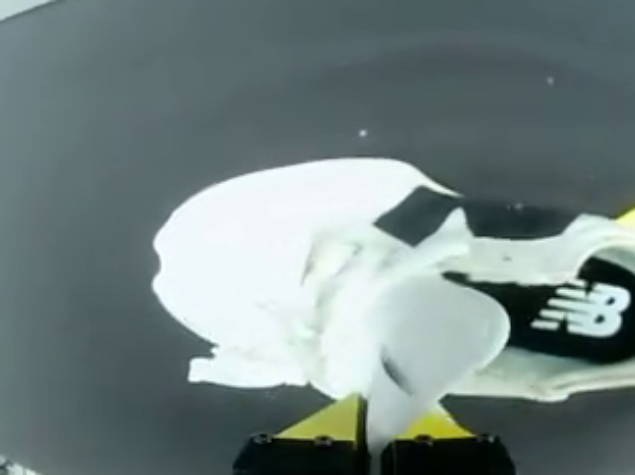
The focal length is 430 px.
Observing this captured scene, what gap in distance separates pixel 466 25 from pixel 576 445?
0.302 metres

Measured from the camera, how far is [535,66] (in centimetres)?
23.3

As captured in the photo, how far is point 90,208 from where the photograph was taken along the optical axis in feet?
0.858

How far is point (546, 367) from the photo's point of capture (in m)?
0.191

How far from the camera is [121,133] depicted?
257 millimetres

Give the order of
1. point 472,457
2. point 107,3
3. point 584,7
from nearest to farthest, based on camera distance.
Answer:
1. point 472,457
2. point 584,7
3. point 107,3

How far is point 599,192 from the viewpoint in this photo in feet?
0.766

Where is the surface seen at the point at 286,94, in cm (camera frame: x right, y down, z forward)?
(-2.0, -8.4, 24.7)

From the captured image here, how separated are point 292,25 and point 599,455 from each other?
372 mm

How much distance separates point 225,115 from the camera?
0.251 metres

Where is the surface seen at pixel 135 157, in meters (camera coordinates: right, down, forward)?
(-0.118, -0.050, 0.257)

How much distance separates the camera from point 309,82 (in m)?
0.245

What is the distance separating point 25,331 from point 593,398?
1.379 ft

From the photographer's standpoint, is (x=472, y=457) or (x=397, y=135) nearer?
(x=472, y=457)

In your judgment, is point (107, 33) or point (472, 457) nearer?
point (472, 457)

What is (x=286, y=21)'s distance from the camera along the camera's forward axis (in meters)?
0.245

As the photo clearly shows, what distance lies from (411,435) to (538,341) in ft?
0.470

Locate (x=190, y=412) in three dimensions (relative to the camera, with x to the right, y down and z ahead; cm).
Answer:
(-8.7, 11.6, 26.3)

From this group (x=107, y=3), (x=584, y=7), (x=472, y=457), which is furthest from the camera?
(x=107, y=3)

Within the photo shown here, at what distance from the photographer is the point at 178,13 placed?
250 millimetres

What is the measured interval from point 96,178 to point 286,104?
0.445 feet

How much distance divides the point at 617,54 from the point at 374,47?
174mm
